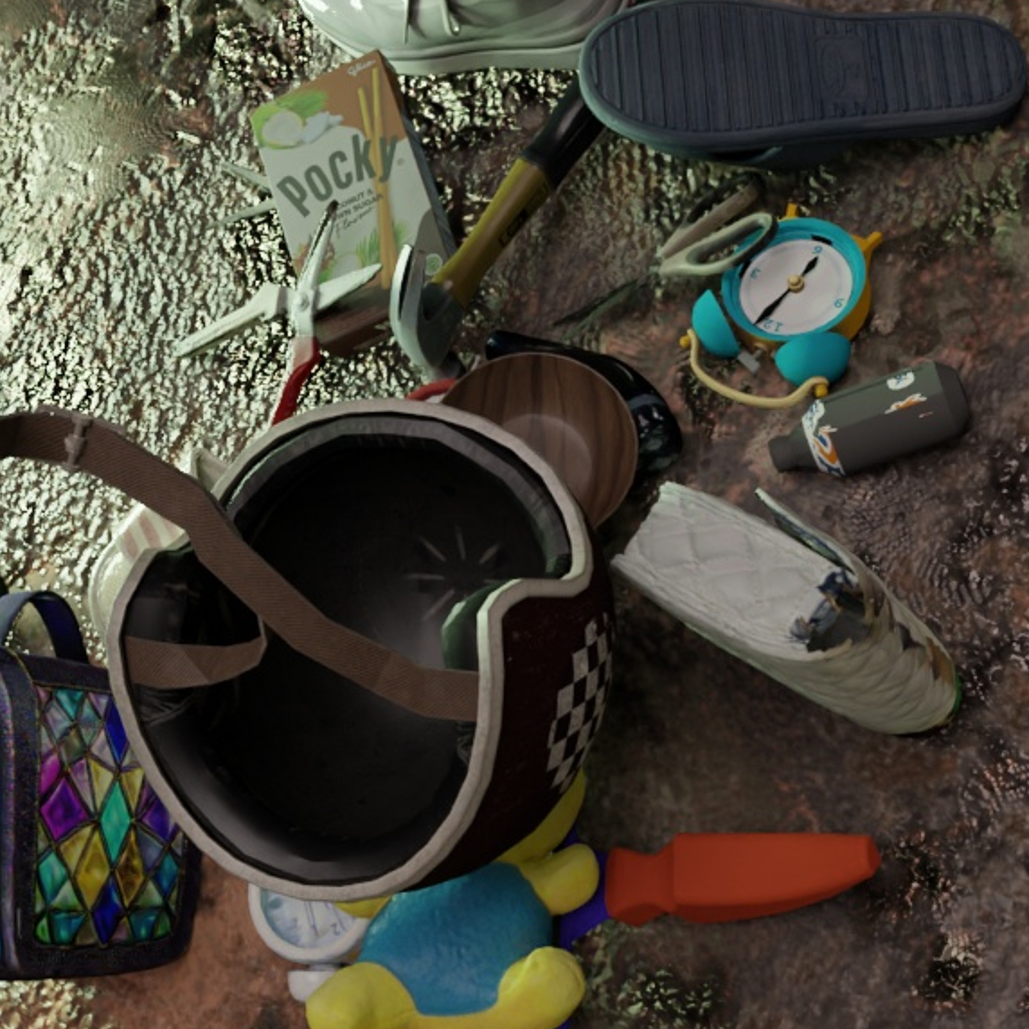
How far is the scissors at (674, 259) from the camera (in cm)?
99.9
